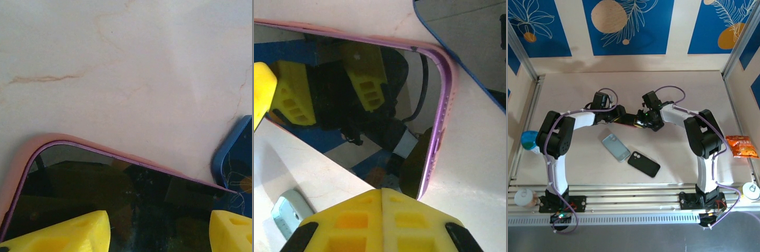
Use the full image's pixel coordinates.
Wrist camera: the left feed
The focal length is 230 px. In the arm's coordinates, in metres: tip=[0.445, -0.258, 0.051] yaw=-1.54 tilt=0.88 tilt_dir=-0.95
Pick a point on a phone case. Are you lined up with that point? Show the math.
Phone case: at (8, 190)
Where the gripper would land, going straight down: (130, 211)
Offset right in the picture ~ -0.048 m
Offset up in the picture ~ 0.016 m
Picture right, in the arm's axes = (cos(yaw), sin(yaw)) = (cos(-1.54), sin(-1.54)) = (0.031, -1.000)
Picture up, in the arm's axes = (-sin(yaw), cos(yaw)) = (1.000, 0.031)
Move = offset right * picture right + offset up * picture up = -0.048 * (0.031, -1.000) + 0.016 * (1.000, 0.031) = (0.015, 0.048) m
Goal = tip + move = (0.445, -0.258) + (0.015, 0.048) = (0.460, -0.210) m
Length of the move = sqrt(0.015**2 + 0.048**2) = 0.050 m
Lined up (within 0.02 m)? 0.050 >= 0.02, so no
